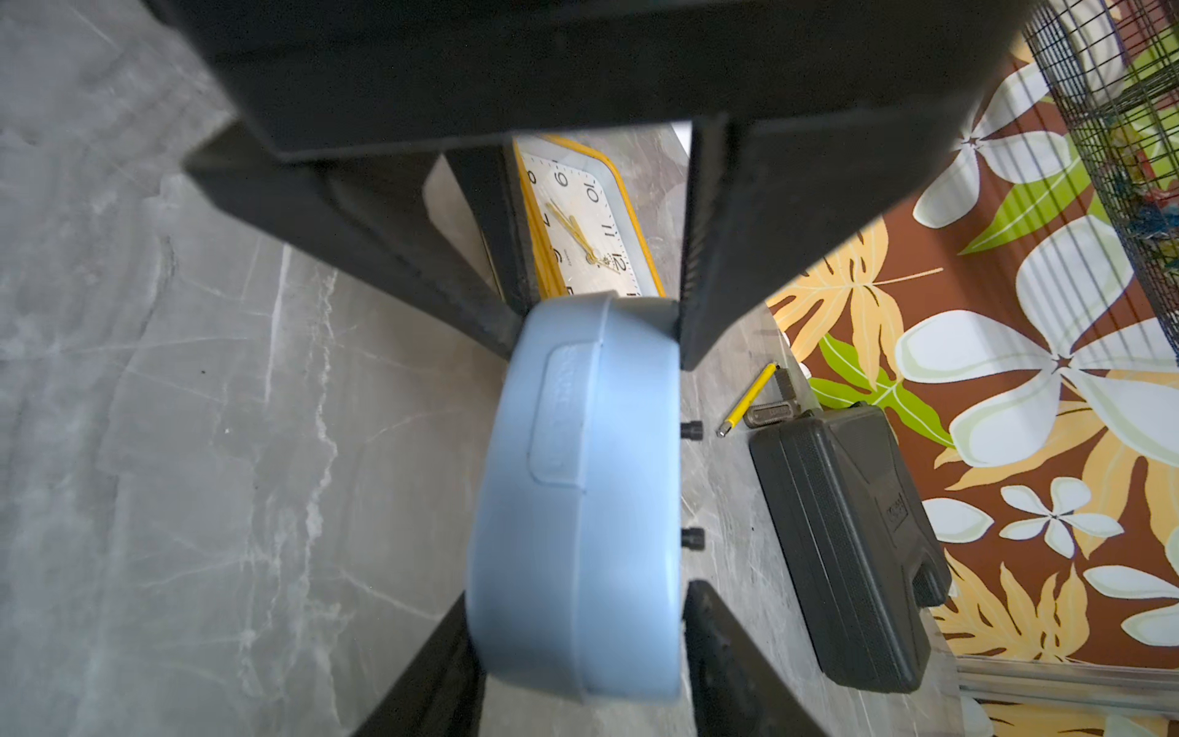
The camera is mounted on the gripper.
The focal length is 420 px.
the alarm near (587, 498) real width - 3.7 cm.
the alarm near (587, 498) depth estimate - 7.3 cm.
